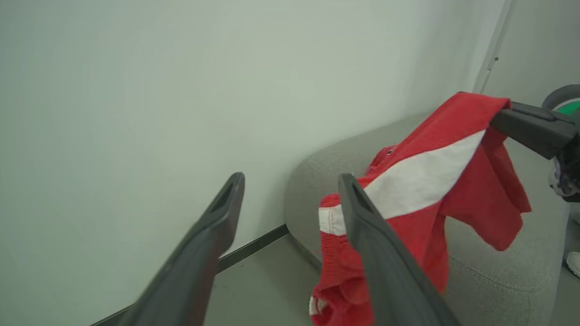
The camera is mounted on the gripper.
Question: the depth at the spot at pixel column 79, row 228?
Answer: Approximately 40.0 cm

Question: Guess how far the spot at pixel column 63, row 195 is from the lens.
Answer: Approximately 36.6 cm

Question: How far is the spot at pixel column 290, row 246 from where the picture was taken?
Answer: Approximately 76.2 cm

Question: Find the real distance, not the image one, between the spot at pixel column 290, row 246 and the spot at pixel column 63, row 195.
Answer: Approximately 58.2 cm

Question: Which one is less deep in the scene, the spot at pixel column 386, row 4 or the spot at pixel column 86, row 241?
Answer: The spot at pixel column 86, row 241

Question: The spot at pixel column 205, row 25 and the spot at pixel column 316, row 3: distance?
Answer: Approximately 25.9 cm

